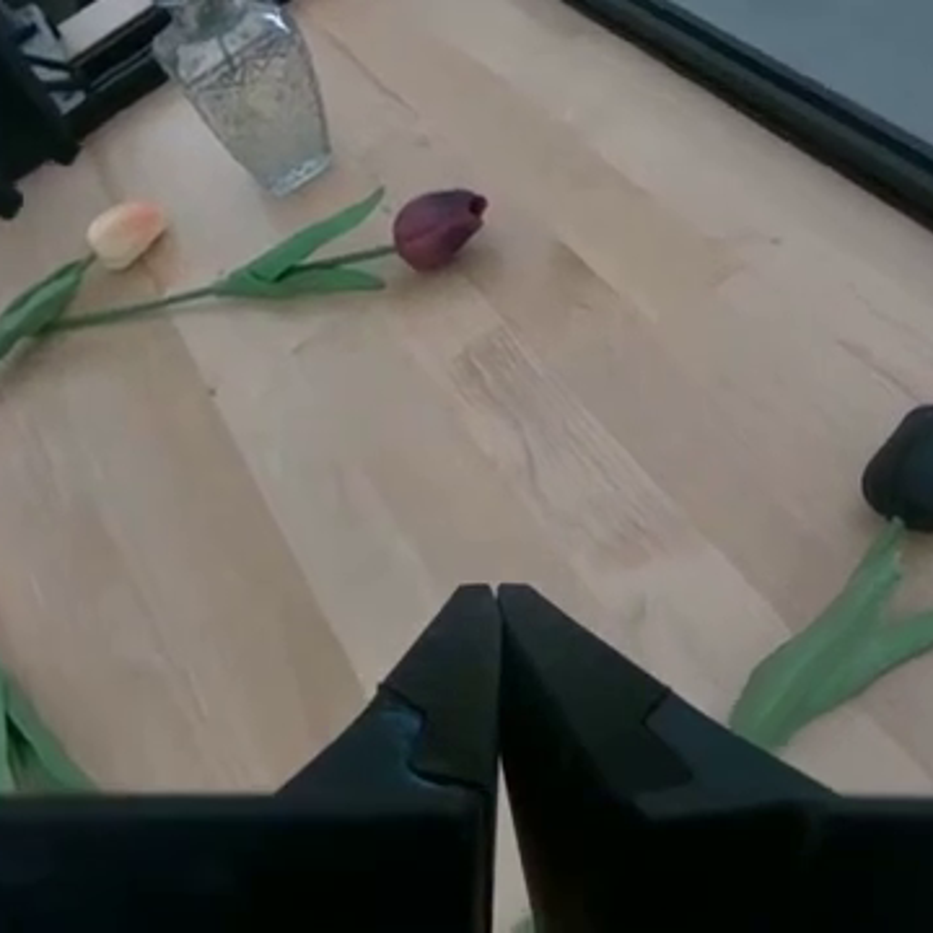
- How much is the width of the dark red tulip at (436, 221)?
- roughly 1.8 in
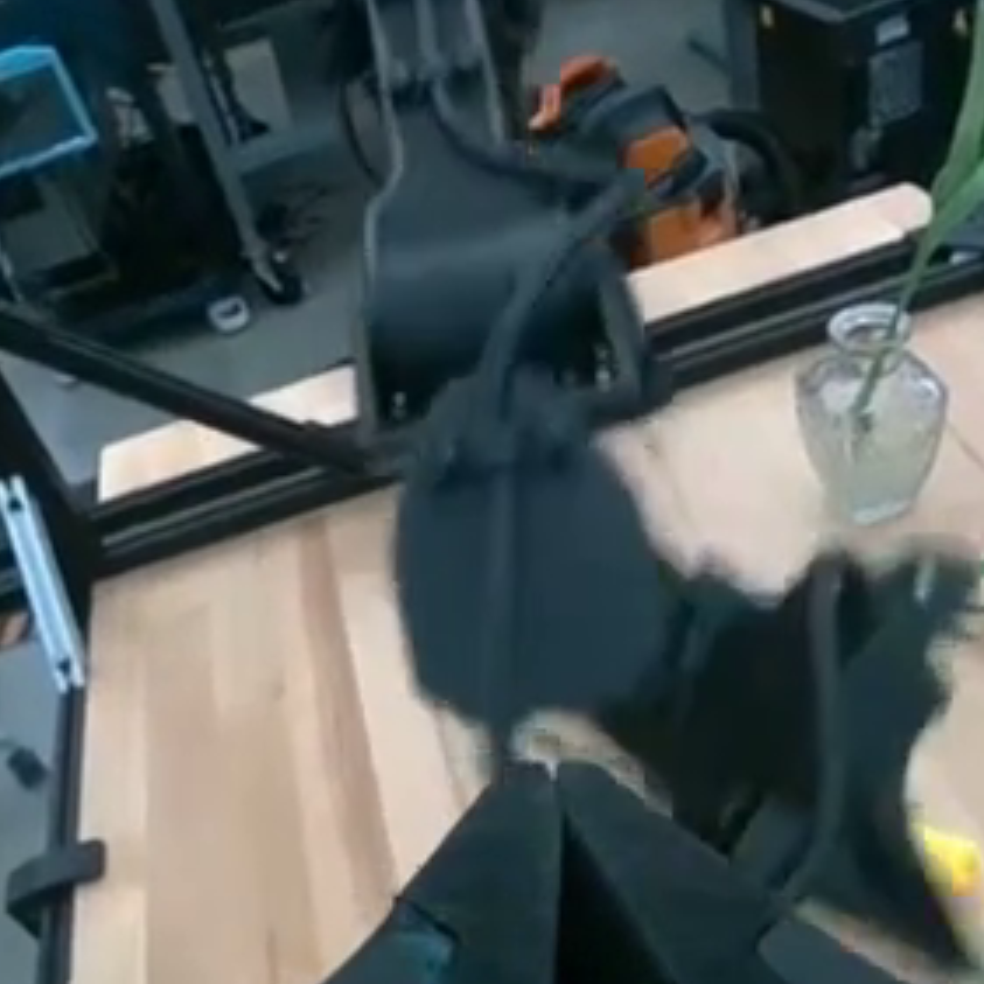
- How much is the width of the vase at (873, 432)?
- roughly 3.3 in
